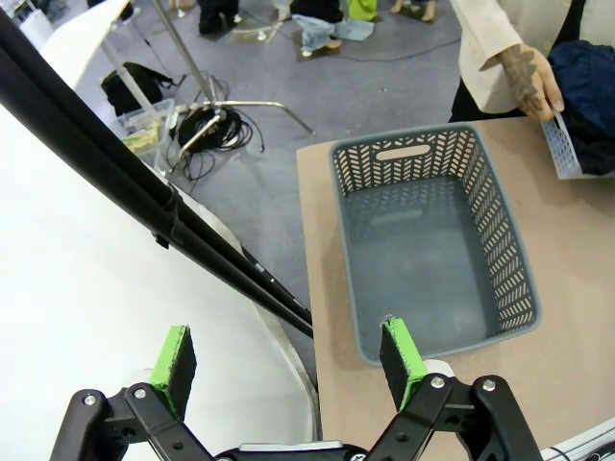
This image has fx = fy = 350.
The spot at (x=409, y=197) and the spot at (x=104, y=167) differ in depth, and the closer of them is the spot at (x=104, y=167).
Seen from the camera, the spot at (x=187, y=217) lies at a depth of 385mm.
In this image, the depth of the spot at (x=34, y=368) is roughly 272mm.
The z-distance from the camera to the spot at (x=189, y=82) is 2188mm.
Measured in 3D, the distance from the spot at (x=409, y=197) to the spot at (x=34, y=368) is 579mm.
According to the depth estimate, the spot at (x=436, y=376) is 97mm from the camera.
